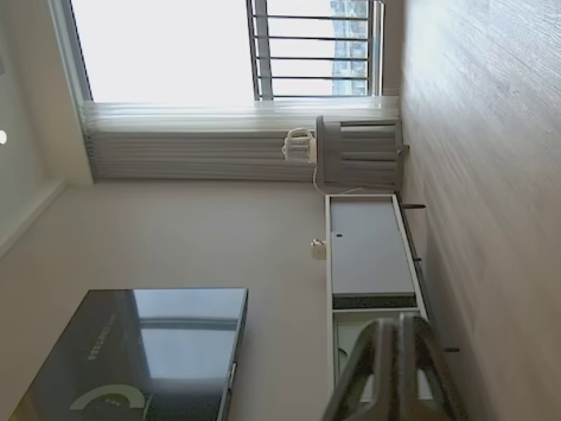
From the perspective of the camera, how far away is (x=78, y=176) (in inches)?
170.18

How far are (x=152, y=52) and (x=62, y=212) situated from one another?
126.3 centimetres

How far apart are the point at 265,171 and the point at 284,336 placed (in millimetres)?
1597

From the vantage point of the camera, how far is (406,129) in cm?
344.6

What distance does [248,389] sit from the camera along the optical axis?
2.298m

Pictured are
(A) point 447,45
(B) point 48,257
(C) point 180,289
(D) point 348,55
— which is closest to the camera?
(A) point 447,45

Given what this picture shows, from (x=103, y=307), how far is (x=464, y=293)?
160.3 centimetres

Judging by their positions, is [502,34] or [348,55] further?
[348,55]

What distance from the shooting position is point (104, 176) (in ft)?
13.899

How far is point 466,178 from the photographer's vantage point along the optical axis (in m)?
1.957

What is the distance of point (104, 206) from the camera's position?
386.2cm

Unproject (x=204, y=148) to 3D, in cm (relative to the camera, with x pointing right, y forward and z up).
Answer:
(-47.3, 398.0, 39.5)

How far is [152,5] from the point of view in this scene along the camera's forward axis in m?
4.173

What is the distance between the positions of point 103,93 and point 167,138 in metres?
0.795

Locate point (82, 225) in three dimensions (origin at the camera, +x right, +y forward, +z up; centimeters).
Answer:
(-112.4, 366.2, -9.7)

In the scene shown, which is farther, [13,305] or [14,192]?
[14,192]

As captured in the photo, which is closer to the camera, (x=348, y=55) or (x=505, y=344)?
(x=505, y=344)

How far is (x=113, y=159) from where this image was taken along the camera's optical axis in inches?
165.02

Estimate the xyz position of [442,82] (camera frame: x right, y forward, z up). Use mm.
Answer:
(667, 2357, 530)

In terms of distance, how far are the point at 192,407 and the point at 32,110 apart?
279.7cm

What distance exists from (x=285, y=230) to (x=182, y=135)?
1.072 metres

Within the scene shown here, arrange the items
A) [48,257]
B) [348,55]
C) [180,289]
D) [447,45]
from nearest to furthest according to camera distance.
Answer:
1. [447,45]
2. [180,289]
3. [48,257]
4. [348,55]

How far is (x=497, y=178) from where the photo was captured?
1602mm
